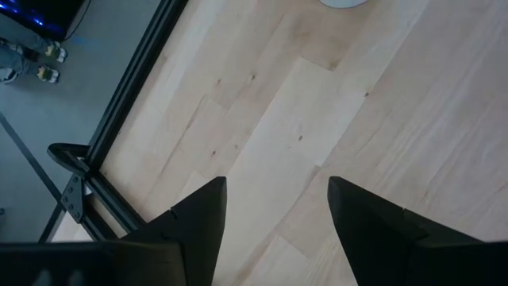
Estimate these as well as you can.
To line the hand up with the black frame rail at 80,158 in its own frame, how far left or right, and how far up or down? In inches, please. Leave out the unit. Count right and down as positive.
(-12.0, 4.3)
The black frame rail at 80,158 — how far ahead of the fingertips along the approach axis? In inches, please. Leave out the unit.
11.6
